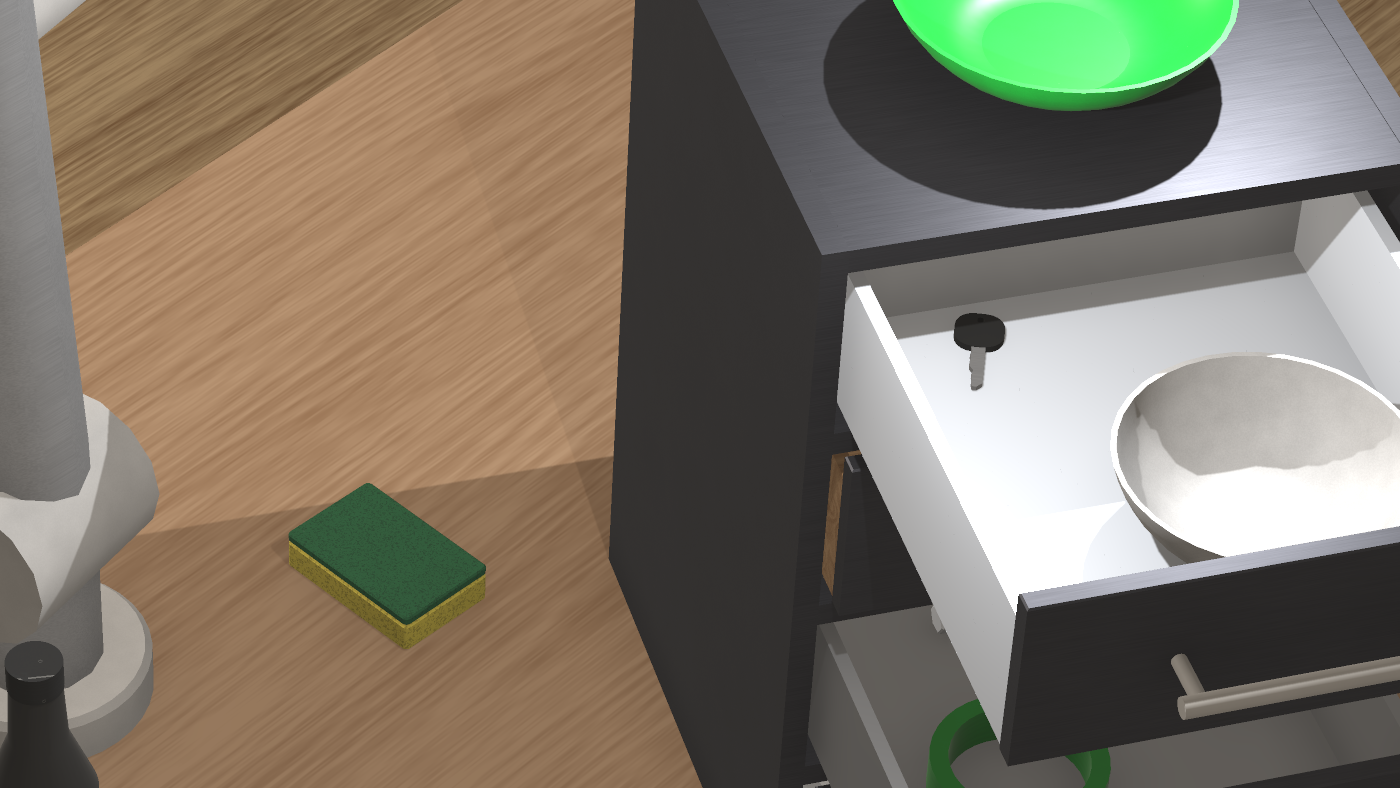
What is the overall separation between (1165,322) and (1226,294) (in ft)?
0.136

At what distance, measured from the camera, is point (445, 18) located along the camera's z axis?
3312 mm

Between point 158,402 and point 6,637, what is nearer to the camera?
point 6,637

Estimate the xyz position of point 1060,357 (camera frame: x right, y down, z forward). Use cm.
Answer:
(18.4, -1.9, 250.2)

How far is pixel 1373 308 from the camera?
2.482 metres

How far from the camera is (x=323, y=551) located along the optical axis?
9.436 ft

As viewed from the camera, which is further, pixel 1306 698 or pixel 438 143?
pixel 438 143

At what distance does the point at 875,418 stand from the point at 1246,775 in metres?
0.351

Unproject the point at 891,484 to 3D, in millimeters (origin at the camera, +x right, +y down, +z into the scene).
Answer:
(94, 44, 2402)

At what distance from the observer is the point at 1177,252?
2550mm

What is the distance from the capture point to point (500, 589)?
9.507 feet

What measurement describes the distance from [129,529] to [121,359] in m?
0.321

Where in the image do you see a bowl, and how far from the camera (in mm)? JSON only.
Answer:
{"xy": [1256, 455], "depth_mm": 2441}

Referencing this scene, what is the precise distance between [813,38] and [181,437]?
2.119 feet

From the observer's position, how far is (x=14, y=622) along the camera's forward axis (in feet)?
8.843

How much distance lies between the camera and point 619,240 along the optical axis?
3.145 metres

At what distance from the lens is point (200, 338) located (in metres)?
3.054
